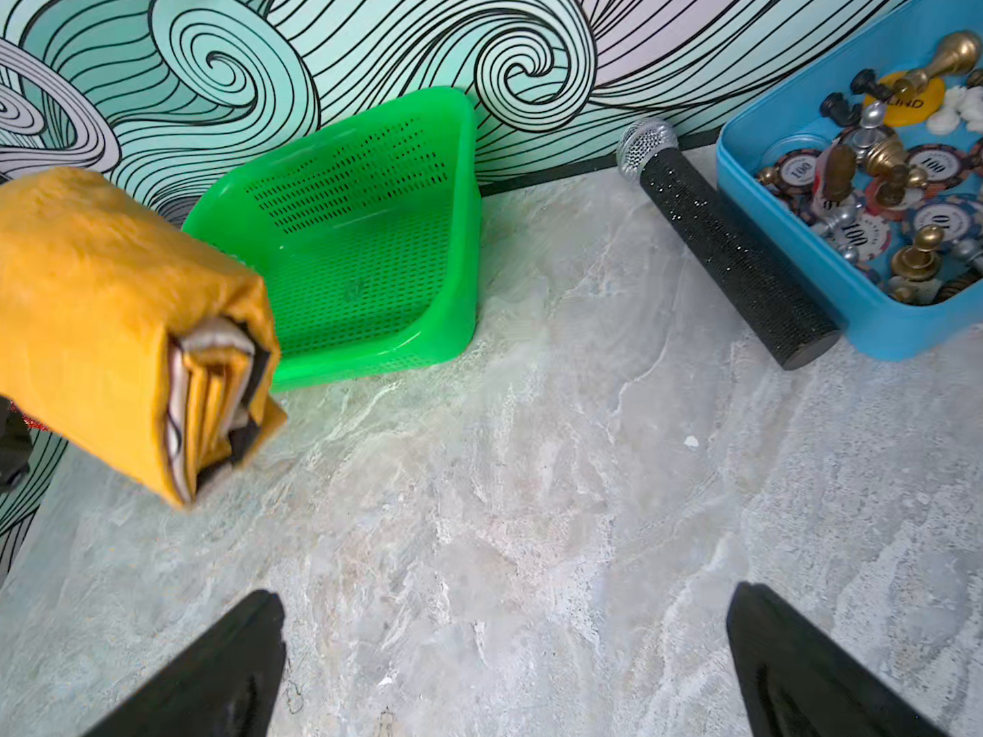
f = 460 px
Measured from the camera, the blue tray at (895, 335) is 26.0 cm away.
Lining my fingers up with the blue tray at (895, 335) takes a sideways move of 22.7 cm to the right.
